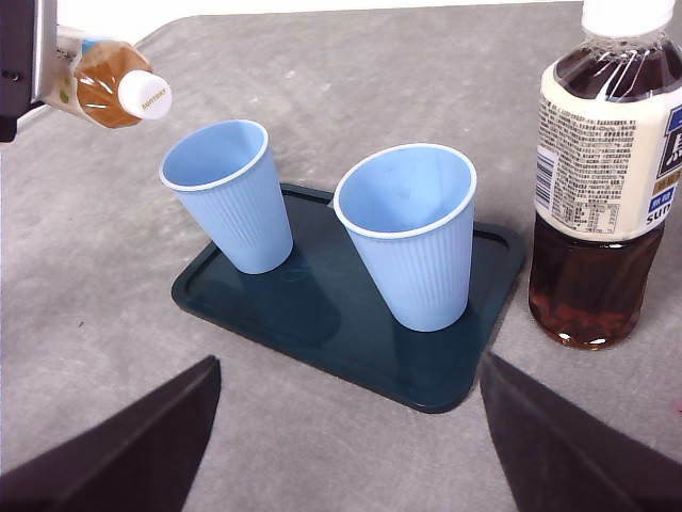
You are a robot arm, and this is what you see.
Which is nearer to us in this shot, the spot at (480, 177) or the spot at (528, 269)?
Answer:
The spot at (528, 269).
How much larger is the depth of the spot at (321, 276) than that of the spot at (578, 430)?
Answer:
30.4 cm.
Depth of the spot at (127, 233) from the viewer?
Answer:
49.8 cm.
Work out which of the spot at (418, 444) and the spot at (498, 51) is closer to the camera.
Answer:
The spot at (418, 444).
